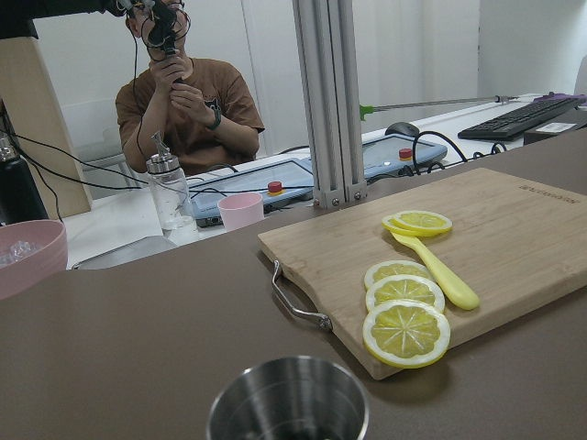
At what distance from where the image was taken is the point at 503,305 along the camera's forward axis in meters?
0.309

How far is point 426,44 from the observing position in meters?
2.408

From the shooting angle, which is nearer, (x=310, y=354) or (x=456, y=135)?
(x=310, y=354)

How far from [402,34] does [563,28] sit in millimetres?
879

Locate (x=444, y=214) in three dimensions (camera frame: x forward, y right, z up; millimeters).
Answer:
(460, 162, 8)

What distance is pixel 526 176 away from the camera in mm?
574

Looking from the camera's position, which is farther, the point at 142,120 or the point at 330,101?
the point at 142,120

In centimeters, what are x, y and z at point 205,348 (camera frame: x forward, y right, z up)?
(33.5, -6.9, -10.0)

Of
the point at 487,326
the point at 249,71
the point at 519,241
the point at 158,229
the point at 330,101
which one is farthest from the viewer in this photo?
the point at 249,71

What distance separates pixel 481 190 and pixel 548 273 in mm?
190

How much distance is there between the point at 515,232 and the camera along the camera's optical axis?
0.403 metres

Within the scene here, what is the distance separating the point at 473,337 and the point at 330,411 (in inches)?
5.17

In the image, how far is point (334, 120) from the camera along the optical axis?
514 mm

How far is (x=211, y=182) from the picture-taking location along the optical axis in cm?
100.5

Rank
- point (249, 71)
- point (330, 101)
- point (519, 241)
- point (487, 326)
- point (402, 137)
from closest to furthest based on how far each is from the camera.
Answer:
1. point (487, 326)
2. point (519, 241)
3. point (330, 101)
4. point (402, 137)
5. point (249, 71)

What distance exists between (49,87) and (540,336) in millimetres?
1051

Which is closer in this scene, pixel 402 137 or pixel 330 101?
pixel 330 101

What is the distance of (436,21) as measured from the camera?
7.572 ft

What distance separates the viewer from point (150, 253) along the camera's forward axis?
2.188 ft

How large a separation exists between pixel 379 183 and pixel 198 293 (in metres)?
0.310

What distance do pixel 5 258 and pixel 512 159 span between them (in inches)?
31.05

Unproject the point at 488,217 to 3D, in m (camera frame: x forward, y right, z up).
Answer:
(0.439, 0.200, 0.005)

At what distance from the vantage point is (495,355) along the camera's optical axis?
0.288 metres
